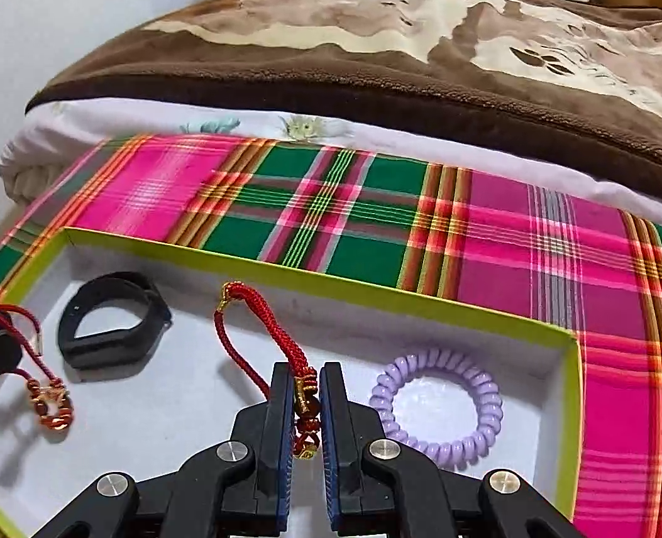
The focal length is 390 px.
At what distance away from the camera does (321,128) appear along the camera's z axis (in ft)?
1.27

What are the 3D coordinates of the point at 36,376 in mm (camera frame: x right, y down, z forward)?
(-162, 59, 162)

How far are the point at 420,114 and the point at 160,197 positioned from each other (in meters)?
0.26

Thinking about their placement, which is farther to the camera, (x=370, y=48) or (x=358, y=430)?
(x=370, y=48)

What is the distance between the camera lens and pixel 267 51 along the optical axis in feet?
1.88

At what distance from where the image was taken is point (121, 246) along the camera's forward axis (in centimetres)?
18.7

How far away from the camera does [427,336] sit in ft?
0.50

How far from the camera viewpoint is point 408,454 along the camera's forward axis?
3.04 inches

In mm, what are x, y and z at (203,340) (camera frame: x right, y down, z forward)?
(-60, 34, 174)

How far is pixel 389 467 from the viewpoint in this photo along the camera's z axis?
0.07 meters

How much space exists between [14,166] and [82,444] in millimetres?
686

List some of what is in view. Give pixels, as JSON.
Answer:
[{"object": "smooth black rubbery wristband", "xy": [114, 322]}]

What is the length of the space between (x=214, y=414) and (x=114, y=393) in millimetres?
54

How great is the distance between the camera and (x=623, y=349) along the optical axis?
0.492 feet

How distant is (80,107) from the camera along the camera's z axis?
18.79 inches

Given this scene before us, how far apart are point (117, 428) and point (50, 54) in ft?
5.22

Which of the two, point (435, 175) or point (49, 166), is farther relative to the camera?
point (49, 166)
